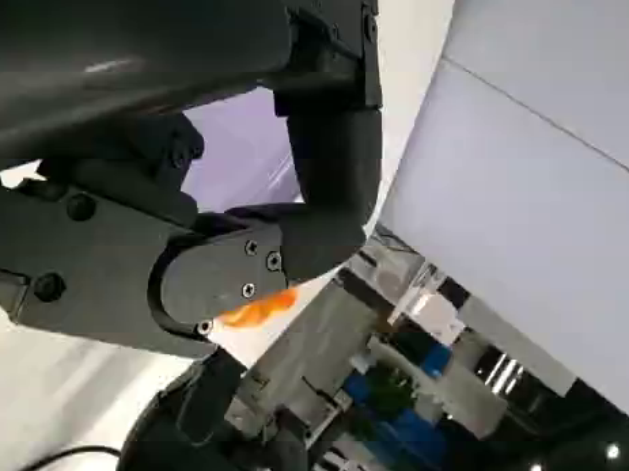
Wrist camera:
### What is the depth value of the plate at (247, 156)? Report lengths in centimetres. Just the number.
34.3

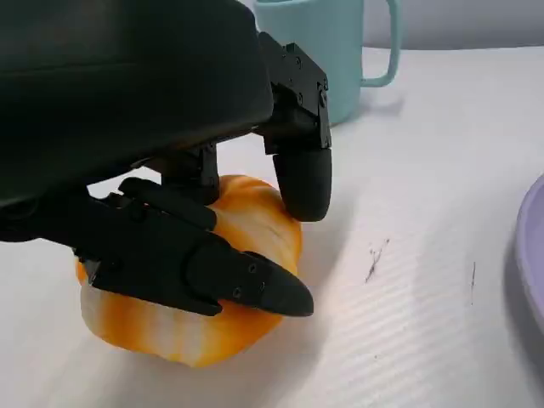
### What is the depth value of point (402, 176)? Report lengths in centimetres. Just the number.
22.5

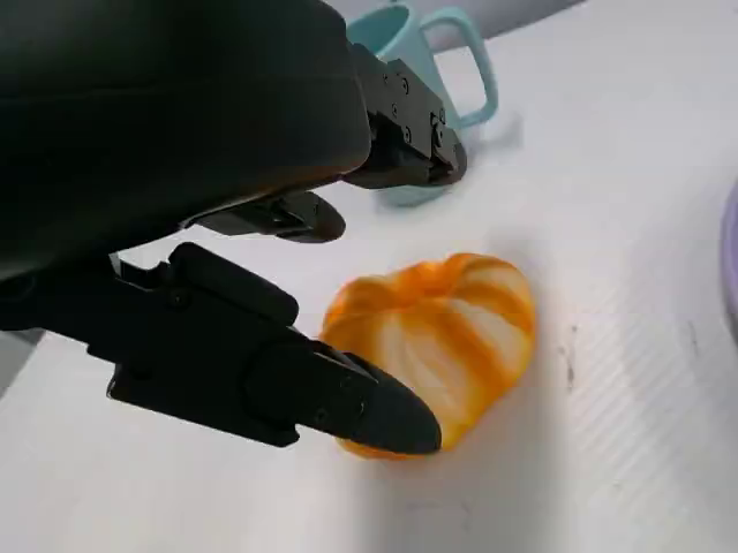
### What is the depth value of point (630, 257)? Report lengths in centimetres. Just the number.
20.7

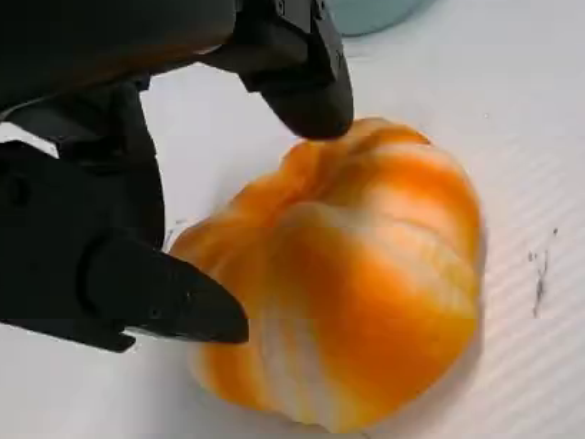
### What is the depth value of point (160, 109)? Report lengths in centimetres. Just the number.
30.7

